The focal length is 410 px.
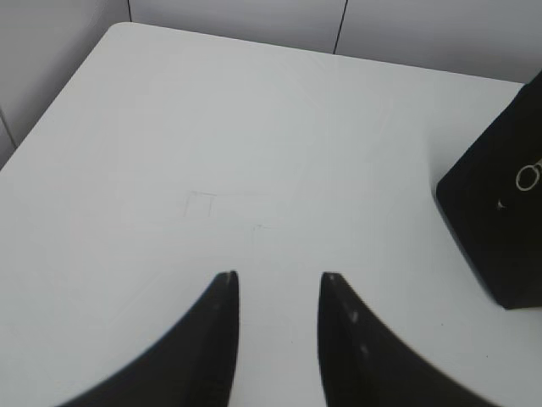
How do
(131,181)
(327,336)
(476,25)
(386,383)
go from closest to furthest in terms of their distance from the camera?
(386,383), (327,336), (131,181), (476,25)

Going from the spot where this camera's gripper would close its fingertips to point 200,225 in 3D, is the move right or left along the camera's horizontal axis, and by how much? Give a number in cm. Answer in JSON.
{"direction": "left", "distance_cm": 8.0}

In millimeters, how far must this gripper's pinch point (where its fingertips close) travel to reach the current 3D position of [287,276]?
294

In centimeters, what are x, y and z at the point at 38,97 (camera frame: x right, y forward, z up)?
(-31.2, 55.7, 12.6)

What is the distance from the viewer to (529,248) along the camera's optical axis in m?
0.362

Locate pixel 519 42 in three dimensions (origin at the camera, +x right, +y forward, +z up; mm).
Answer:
(406, 692, 246)

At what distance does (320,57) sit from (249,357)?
0.515 meters

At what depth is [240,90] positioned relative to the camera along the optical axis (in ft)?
2.021

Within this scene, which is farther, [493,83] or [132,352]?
[493,83]

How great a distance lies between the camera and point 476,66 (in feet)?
2.399

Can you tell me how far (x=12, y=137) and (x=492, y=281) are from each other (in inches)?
22.46

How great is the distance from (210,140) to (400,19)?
39.9 cm

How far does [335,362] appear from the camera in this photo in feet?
0.310

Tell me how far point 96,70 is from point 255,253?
0.393m

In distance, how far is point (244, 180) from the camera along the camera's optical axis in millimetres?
493

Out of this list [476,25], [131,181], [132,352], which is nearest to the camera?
[132,352]

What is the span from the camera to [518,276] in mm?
379

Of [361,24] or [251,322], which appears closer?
[251,322]

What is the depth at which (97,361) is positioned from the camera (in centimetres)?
34.1

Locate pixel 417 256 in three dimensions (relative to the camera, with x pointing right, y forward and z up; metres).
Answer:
(0.151, 0.437, -0.068)

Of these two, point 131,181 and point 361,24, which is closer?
point 131,181

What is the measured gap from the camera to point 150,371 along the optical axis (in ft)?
0.230

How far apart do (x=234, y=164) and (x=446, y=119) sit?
32.6cm

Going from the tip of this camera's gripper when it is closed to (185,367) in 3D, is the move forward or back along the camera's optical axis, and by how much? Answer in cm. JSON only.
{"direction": "back", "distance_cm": 4.9}

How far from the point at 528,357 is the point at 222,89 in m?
0.488

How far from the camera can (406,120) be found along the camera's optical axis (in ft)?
1.973

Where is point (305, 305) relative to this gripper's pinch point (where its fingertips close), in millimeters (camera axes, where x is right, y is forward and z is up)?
(28, 269, -74)
